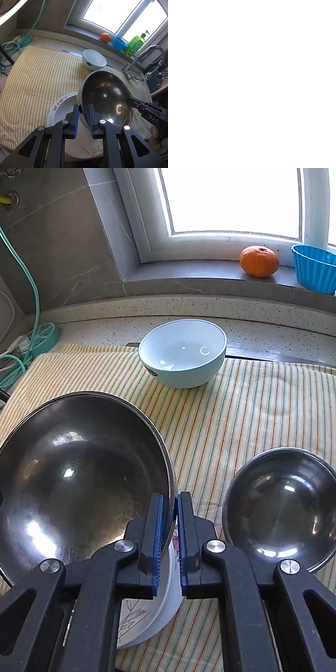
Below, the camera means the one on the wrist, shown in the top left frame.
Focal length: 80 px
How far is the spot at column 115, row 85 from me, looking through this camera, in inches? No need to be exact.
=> 8 in
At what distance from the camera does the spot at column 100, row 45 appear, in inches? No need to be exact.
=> 19 in
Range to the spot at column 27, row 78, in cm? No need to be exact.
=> 22 cm
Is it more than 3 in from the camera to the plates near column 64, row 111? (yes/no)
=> yes
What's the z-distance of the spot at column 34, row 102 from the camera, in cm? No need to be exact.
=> 20 cm
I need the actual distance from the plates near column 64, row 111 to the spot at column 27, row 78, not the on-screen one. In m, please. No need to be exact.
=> 0.17 m
